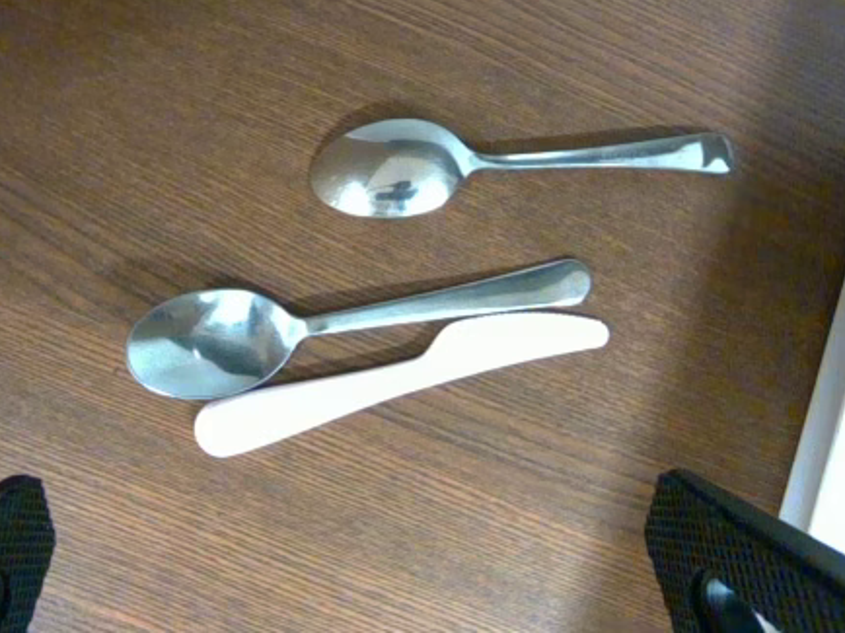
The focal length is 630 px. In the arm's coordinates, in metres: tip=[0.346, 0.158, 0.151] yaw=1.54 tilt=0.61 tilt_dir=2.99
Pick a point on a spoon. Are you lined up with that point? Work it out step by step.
Spoon: at (388, 172)
Spot straight below the gripper: (319, 428)
Error right in the picture: about 0.027 m
Error up in the picture: about 0.106 m
Picture right, in the arm's axes = (cos(yaw), sin(yaw)) = (cos(1.54), sin(1.54)) = (0.031, 1.000)
Picture up, in the arm's axes = (-sin(yaw), cos(yaw)) = (-1.000, 0.031)
Move = error right * picture right + error up * picture up = 0.027 * (0.031, 1.000) + 0.106 * (-1.000, 0.031) = (-0.105, 0.030) m
New position = tip + move = (0.346, 0.158) + (-0.105, 0.030) = (0.241, 0.188) m
Distance to move = sqrt((-0.105)^2 + 0.030^2) = 0.109 m
Lined up (within 0.02 m)? 0.109 >= 0.02, so no
